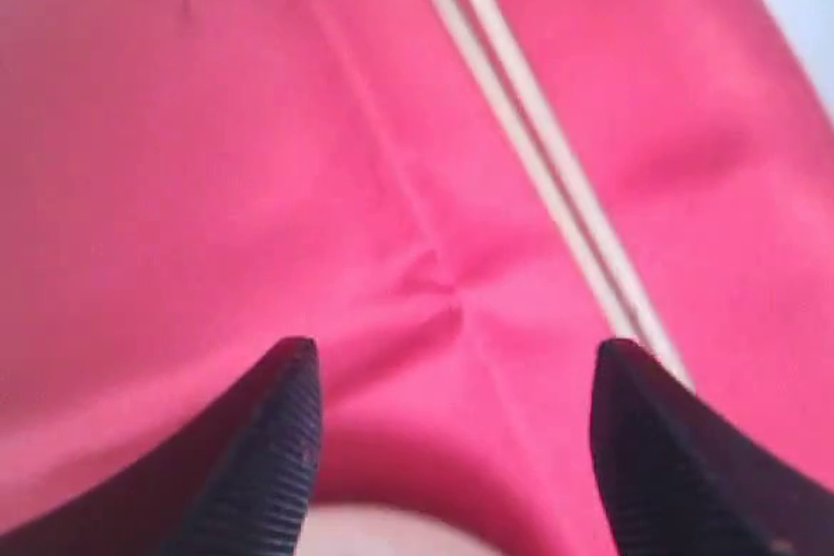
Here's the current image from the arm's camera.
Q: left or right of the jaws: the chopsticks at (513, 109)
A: Right.
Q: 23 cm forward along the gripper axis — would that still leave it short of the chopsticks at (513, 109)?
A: Nope.
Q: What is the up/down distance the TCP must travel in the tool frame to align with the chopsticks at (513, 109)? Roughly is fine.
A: Up by 2 cm.
